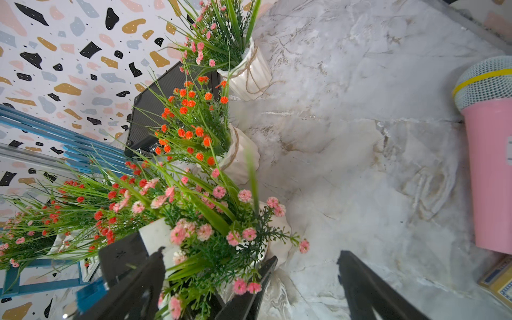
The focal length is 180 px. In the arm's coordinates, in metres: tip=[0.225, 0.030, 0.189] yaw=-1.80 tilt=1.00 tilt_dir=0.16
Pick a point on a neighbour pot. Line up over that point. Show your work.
Neighbour pot: at (251, 76)
Spot straight below the gripper: (322, 252)
Offset right in the picture ≈ -0.078 m
Offset up in the picture ≈ 0.284 m
Picture right, in the arm's axes = (cos(yaw), sin(yaw)) = (cos(-1.80), sin(-1.80)) = (-0.227, -0.974)
Picture up, in the arm's axes = (-sin(yaw), cos(yaw)) = (0.974, -0.227)
Move = offset right · picture right + offset up · picture up = -0.078 · (-0.227, -0.974) + 0.284 · (0.974, -0.227) = (0.294, 0.012) m
New position = tip + move = (0.225, 0.030) + (0.294, 0.012) = (0.519, 0.042) m
Distance to move = √(0.294² + 0.012²) = 0.294 m
Lined up already (within 0.02 m)? 0.294 ≥ 0.02, so no
